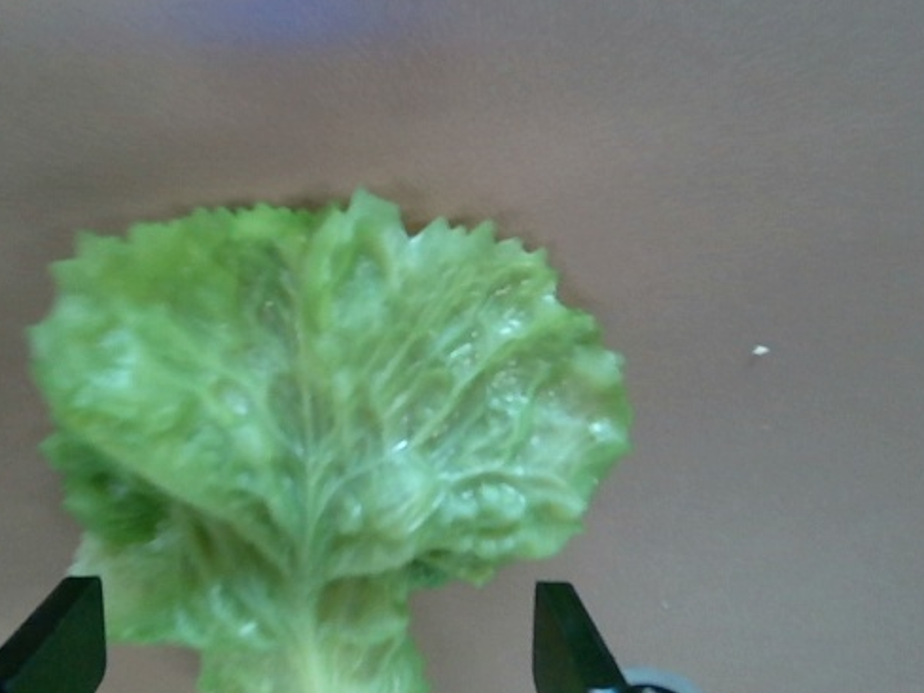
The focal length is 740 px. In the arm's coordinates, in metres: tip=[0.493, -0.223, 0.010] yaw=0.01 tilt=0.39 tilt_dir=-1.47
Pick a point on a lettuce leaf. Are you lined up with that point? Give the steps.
Lettuce leaf: pixel (324, 413)
Where the gripper would land: (325, 597)
Gap right in the picture ≈ 0.002 m
Gap up in the picture ≈ 0.053 m
Picture right, in the arm's axes = (cos(yaw), sin(yaw)) = (cos(0.01), sin(0.01)) = (1.000, 0.010)
Picture up, in the arm's axes = (-sin(yaw), cos(yaw)) = (-0.010, 1.000)
Move = gap right × picture right + gap up × picture up = 0.002 × (1.000, 0.010) + 0.053 × (-0.010, 1.000) = (0.001, 0.053) m
Goal = tip + move = (0.493, -0.223) + (0.001, 0.053) = (0.494, -0.170) m
Length of the move = √(0.001² + 0.053²) = 0.053 m
Lined up (within 0.02 m)? 0.053 ≥ 0.02, so no
